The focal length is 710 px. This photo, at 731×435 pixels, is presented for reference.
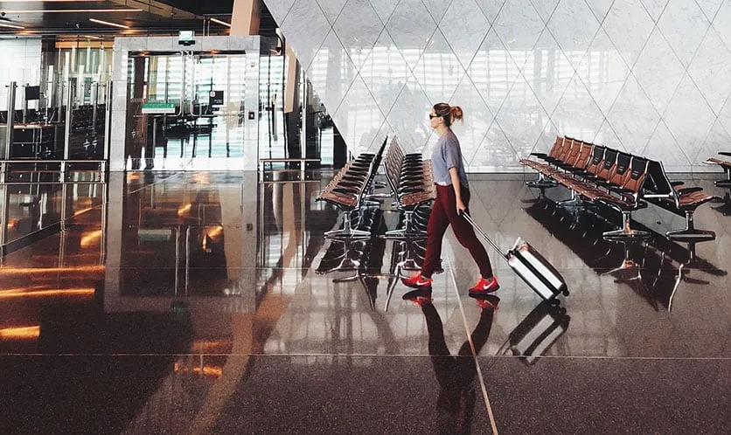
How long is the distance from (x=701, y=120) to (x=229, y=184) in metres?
10.4

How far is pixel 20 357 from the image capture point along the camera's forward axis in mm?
3766

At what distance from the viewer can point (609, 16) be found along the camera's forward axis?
51.1 feet

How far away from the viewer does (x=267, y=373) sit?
3.55m

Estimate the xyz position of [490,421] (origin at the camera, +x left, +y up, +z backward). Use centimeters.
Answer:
(-52, -86, -299)

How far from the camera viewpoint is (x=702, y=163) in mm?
15812

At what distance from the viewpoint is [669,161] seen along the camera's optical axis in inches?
623

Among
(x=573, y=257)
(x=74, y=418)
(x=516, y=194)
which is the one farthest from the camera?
(x=516, y=194)

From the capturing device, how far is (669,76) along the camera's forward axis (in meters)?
15.7

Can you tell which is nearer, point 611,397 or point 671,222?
point 611,397

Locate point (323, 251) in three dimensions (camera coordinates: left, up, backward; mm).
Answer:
(417, -331, -7016)

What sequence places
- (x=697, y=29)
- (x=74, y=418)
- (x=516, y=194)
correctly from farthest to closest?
(x=697, y=29) → (x=516, y=194) → (x=74, y=418)

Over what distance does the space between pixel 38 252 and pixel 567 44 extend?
1237cm

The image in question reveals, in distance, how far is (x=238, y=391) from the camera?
10.8 ft

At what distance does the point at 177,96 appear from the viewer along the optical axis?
1641cm

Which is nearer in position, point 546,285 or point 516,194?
point 546,285

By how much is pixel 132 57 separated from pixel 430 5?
6.83 meters

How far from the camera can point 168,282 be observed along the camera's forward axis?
18.3ft

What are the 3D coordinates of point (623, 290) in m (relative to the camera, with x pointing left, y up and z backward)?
(-1.97, -0.56, -5.43)

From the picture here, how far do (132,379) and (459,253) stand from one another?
13.4 feet

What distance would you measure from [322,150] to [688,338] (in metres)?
12.5

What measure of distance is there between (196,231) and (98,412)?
5.03m
